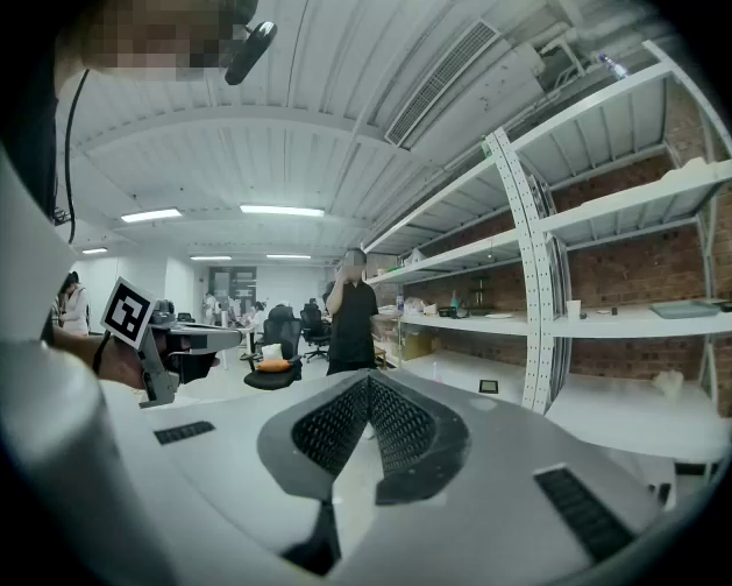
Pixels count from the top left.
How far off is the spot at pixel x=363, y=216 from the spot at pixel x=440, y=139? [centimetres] 232.4 centimetres
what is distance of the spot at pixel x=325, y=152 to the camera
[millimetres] 1701 millimetres
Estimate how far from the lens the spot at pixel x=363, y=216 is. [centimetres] 338.9 centimetres
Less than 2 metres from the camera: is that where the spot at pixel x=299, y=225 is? no
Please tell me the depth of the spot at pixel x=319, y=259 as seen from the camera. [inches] 215.8 inches
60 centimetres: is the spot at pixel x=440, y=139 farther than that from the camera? yes
